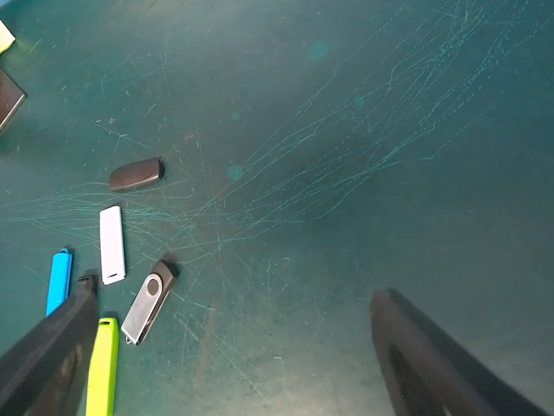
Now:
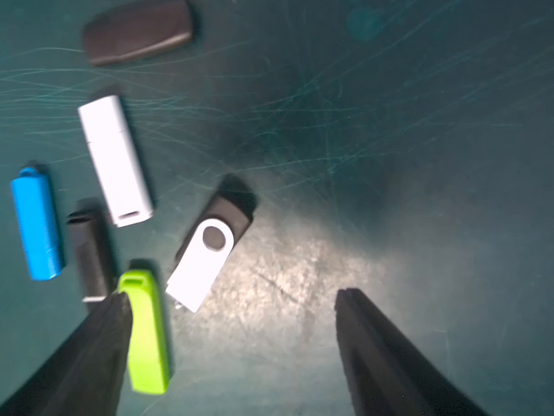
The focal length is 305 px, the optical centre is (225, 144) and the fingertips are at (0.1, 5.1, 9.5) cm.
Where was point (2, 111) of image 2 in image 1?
[59, 216]
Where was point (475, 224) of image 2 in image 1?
[288, 281]
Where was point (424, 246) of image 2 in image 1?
[264, 296]
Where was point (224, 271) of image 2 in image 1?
[157, 314]
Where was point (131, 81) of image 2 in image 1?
[128, 199]
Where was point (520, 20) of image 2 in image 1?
[298, 171]
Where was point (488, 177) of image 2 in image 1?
[292, 251]
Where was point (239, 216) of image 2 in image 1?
[168, 274]
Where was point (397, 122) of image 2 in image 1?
[250, 220]
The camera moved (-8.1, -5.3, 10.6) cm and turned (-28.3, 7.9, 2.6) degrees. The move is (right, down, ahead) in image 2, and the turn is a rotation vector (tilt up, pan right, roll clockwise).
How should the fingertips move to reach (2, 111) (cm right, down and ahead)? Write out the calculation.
Same point in image 1: (59, 216)
Lens distortion: small, but non-square pixels can throw off triangulation
Depth: about 16.5 cm
Right of the camera: about -12.1 cm
Down from the camera: about -1.6 cm
Offset = (right, down, depth) - fingertips = (-12.1, -1.6, 16.5) - (0.1, 5.1, 9.5) = (-12.2, -6.7, 7.0) cm
Between the fingers? no
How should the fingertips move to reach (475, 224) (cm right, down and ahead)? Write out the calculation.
Same point in image 1: (288, 281)
Lens distortion: small
Without the rotation = (288, 281) rotated by (28.3, -7.9, -2.6) degrees = (243, 119)
Disparity in x = 243 - 475 = -232 px
Pixels from centre = 243 - 225 = 18 px
Depth = (focal length * move right - pixels from centre * move ahead) / disparity = (305 * (-8.1) - 18 * 10.6) / (-232) = (-2470.5 - 190.8) / (-232) = -2661.3 / (-232) = 11.5 cm
Right of the camera = (x - centre x) * depth / focal length = (475 - 225) * 11.5 / 305 = 9.4 cm
Down from the camera = (y - centre y) * depth / focal length = (224 - 144) * 11.5 / 305 = 3.0 cm
Offset = (right, down, depth) - fingertips = (9.4, 3.0, 11.5) - (0.1, 5.1, 9.5) = (9.3, -2.1, 2.0) cm
Between the fingers? no
